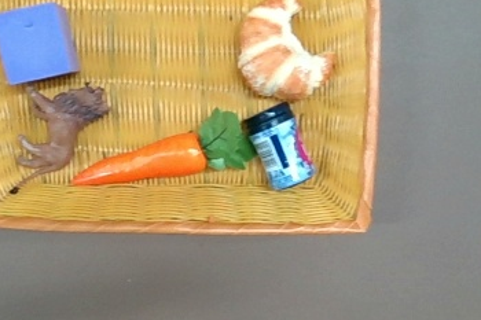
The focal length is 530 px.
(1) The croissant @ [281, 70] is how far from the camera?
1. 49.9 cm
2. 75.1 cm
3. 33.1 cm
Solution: 1
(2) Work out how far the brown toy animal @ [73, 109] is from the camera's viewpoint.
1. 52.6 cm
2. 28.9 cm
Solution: 1
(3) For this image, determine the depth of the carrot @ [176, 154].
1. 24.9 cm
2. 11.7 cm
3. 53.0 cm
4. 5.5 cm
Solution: 3
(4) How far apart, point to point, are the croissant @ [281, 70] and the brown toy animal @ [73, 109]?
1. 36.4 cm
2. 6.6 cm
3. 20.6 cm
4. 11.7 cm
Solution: 3
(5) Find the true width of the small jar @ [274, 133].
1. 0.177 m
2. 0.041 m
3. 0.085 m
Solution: 2
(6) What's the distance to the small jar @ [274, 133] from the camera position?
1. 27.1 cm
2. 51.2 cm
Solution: 2
